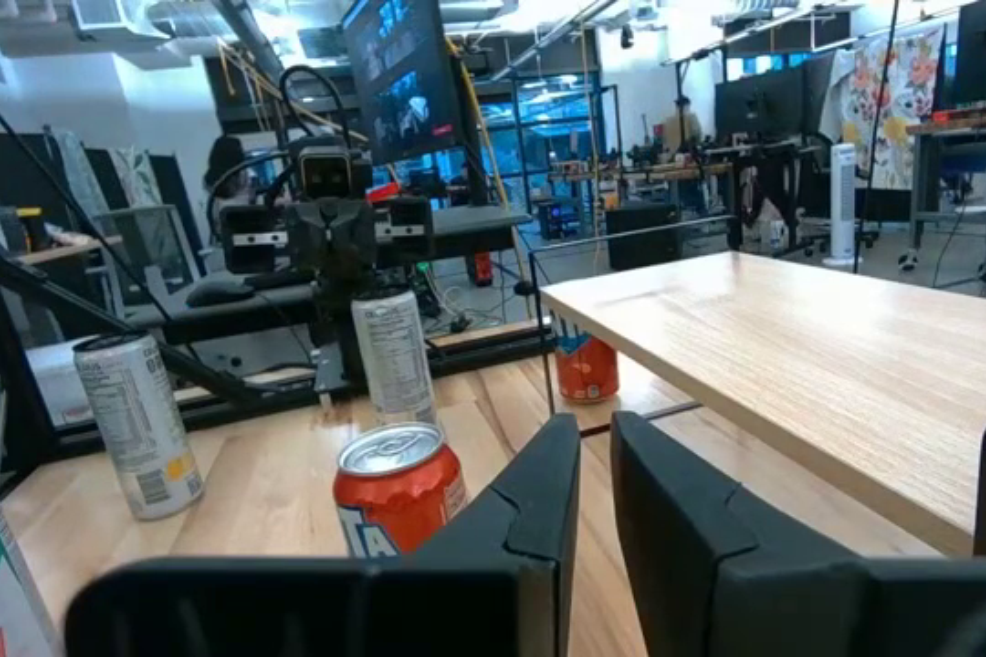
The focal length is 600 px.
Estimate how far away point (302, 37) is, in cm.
448.3
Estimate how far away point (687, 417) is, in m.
0.572
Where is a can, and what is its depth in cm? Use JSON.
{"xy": [119, 358], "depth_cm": 46.4}
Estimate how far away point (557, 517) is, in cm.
6.7
